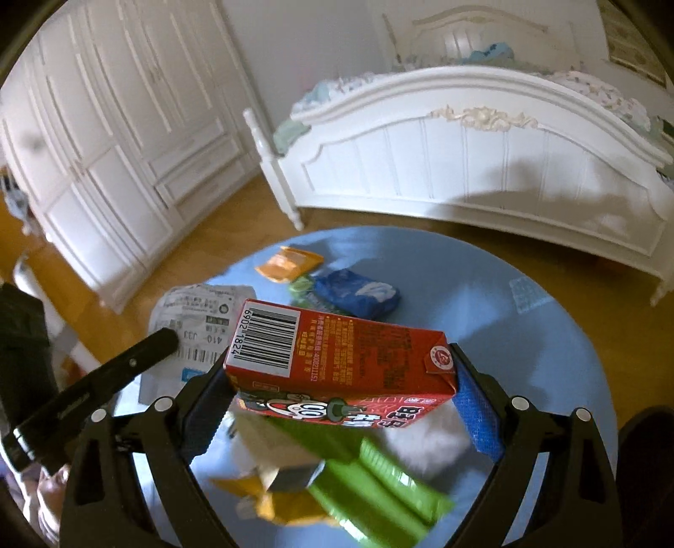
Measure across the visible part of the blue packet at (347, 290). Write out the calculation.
Actual size: about 8.0 cm
Opposite edges: (315, 279), (394, 308)
Size in pixels = sqrt((394 - 315)^2 + (308 - 279)^2) = 84 px
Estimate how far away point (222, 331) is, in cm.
15.9
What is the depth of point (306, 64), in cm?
188.1
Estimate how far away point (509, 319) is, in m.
0.191
